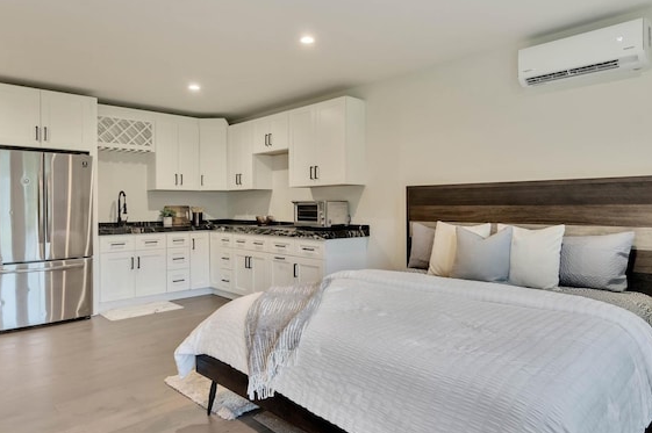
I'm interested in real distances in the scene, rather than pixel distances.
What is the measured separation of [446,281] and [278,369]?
1159 mm

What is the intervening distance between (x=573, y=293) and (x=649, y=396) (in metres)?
0.90

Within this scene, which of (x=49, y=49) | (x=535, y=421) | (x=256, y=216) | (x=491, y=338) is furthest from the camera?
(x=256, y=216)

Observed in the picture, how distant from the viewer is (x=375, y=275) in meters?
2.86

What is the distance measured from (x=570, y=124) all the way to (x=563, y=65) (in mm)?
426

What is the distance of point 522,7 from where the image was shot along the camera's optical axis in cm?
276

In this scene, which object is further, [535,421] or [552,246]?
[552,246]

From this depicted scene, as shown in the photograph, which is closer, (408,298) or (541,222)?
(408,298)

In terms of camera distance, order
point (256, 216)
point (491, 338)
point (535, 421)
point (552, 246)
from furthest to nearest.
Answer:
point (256, 216), point (552, 246), point (491, 338), point (535, 421)

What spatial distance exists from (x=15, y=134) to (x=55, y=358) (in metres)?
2.26

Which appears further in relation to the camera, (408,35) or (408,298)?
(408,35)

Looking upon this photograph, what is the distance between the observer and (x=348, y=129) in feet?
14.5

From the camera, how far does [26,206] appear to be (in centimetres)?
429

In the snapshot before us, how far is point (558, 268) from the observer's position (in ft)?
9.13

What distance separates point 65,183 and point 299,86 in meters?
2.60

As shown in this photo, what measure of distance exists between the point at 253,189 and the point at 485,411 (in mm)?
4856

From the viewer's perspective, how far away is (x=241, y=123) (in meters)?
5.82

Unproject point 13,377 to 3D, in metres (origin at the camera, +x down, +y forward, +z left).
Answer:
(1.11, 3.09, 2.16)

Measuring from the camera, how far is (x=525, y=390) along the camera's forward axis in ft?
4.51

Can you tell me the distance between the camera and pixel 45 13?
2.81 meters

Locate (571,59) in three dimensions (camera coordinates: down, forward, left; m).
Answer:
(-1.07, 2.94, -1.67)

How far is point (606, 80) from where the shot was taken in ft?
9.71

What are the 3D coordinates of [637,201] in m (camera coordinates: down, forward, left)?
(-0.10, 2.79, -2.00)
